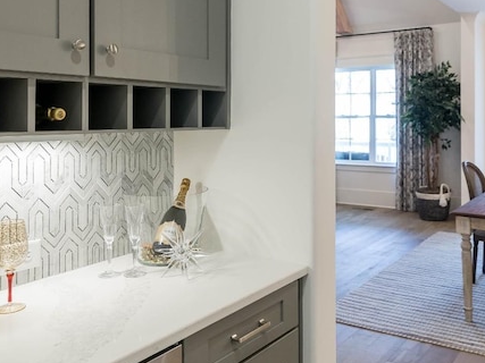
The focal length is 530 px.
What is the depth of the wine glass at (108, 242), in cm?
170.4
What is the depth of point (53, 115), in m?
1.44
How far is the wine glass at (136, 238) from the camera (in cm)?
173.9
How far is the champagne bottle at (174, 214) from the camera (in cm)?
196.8
